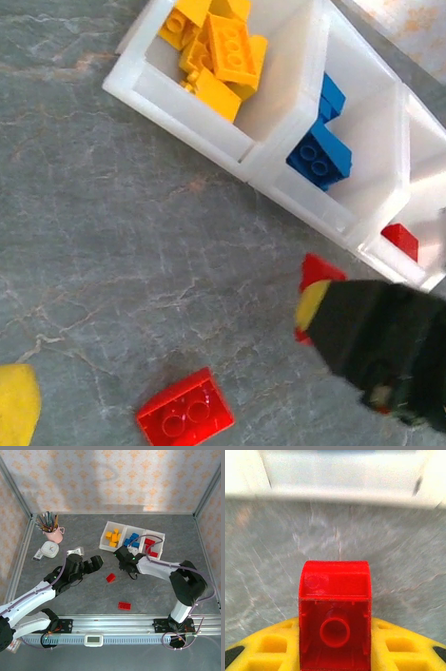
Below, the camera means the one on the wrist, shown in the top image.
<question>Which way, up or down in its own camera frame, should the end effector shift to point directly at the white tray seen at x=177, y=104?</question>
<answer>Up</answer>
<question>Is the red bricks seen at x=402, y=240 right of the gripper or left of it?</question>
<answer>Right</answer>
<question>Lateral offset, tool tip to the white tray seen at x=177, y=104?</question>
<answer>0.041 metres to the left</answer>
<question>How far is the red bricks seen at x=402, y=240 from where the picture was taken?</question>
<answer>0.421 metres</answer>
